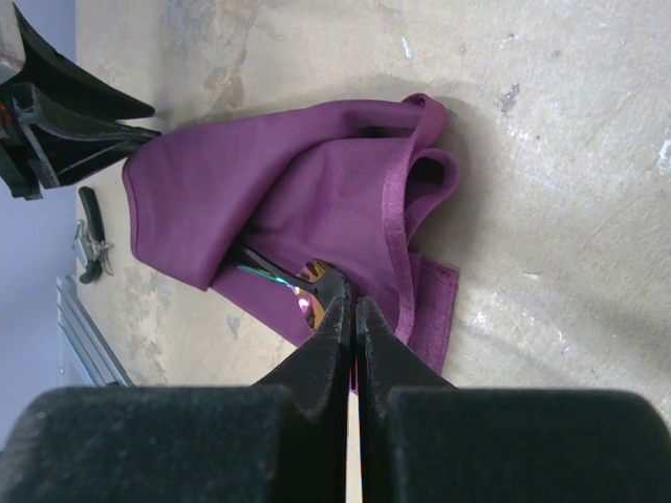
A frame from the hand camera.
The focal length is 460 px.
am i right that the point at 26,280 is further from camera than the point at 131,83 Yep.
Can you estimate how far the point at 349,236 is from the point at 26,280? (Unit: mm) No need to be exact. Don't use digits. Five hundred sixty-three millimetres.
Depth reading at the point at 478,48? (Unit: mm) No need to be exact. Don't use digits. One hundred sixty-six millimetres.
Depth comparison between the point at 274,102 and the point at 71,226: which is farther? The point at 71,226.
